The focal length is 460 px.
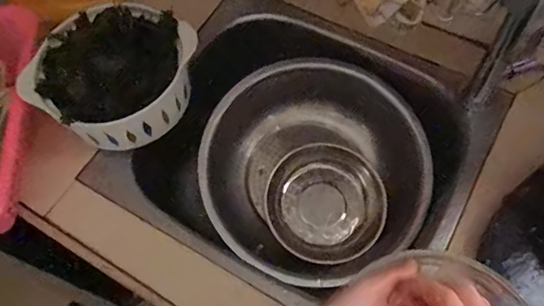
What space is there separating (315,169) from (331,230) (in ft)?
0.30

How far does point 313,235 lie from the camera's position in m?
0.66

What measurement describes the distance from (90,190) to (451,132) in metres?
0.48

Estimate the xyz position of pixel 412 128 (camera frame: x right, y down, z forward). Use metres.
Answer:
(0.200, -0.034, 0.662)

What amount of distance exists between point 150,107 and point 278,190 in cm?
23.3

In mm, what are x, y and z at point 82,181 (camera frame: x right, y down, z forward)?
(-232, 35, 568)

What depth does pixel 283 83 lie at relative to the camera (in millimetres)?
651

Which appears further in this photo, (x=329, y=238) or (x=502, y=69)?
(x=329, y=238)

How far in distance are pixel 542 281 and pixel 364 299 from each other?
0.23 metres

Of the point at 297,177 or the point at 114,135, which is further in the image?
the point at 297,177

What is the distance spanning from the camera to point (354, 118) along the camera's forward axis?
68.2 cm

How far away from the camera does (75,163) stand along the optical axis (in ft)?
1.85

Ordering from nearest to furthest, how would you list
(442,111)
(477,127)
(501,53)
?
(501,53), (477,127), (442,111)

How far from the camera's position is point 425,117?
654 millimetres

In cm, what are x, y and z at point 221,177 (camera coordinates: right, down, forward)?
(-7.0, 3.3, 63.6)

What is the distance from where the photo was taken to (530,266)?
462mm

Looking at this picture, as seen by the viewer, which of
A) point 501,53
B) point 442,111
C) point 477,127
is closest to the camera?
point 501,53

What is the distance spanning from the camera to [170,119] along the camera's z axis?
1.797 feet

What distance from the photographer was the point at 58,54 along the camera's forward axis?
21.39 inches

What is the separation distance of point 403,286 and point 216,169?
34.5 centimetres

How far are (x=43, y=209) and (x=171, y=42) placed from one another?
0.25 metres

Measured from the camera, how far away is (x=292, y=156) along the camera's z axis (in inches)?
26.18

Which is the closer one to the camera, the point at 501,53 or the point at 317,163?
the point at 501,53
